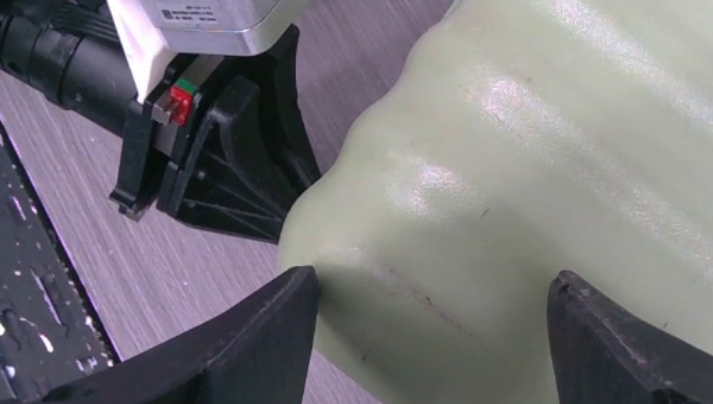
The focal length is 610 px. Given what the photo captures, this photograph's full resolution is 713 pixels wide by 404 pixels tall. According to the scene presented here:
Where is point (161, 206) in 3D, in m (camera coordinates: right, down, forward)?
(-0.089, 0.002, 0.294)

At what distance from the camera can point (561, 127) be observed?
151mm

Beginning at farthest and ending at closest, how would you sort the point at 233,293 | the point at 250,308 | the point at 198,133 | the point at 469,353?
the point at 233,293, the point at 198,133, the point at 469,353, the point at 250,308

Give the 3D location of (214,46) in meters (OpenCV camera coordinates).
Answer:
(-0.047, -0.052, 0.210)

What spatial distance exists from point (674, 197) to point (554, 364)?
5.4 centimetres

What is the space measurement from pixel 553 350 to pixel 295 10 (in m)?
0.14

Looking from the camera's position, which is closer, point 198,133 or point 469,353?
point 469,353

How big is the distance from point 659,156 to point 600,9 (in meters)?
0.04

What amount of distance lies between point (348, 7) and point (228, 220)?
193 millimetres

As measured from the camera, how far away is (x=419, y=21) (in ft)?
1.36

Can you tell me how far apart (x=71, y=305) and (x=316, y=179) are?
0.21 meters

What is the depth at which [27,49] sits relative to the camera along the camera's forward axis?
0.25m

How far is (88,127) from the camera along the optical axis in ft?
1.40

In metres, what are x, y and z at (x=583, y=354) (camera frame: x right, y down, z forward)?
(0.043, 0.029, 0.108)

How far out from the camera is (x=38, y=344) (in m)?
0.41

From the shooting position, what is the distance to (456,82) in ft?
0.53

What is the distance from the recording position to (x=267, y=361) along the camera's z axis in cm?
11.1

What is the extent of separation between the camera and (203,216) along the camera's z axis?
0.989 ft

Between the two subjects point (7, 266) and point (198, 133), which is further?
point (7, 266)

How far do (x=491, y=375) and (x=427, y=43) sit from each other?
92 millimetres

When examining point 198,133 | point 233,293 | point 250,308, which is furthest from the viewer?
point 233,293

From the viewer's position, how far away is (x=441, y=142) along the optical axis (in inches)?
6.19

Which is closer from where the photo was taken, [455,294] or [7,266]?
[455,294]
